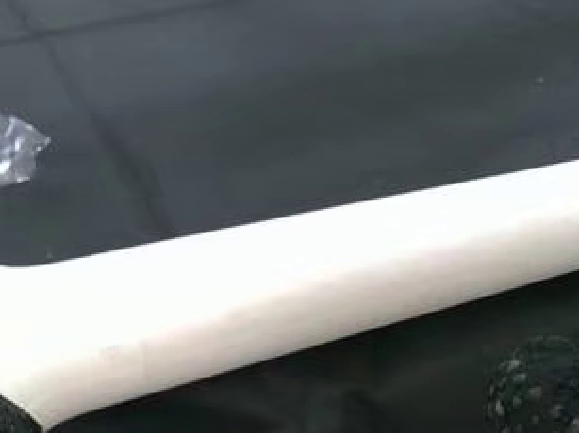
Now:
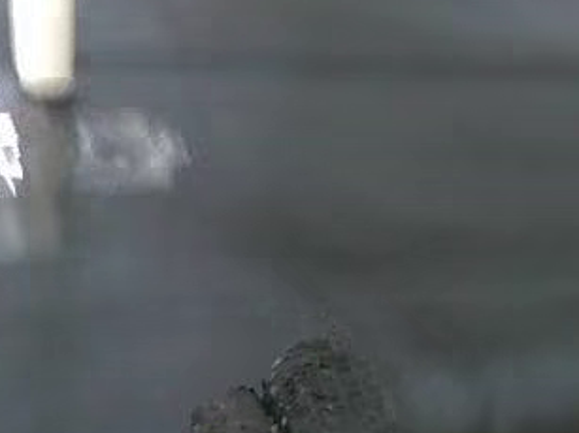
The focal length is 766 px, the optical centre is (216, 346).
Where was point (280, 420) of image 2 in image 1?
on the gripper
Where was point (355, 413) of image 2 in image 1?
on the gripper
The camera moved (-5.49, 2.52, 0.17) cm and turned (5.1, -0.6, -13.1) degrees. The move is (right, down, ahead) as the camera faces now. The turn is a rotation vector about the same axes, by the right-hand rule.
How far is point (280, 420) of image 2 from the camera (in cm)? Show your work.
In image 1: it moves with the camera, so can't triangulate
Depth ≈ 8.1 cm
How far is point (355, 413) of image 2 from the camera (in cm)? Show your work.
In image 1: it moves with the camera, so can't triangulate
Depth ≈ 7.8 cm
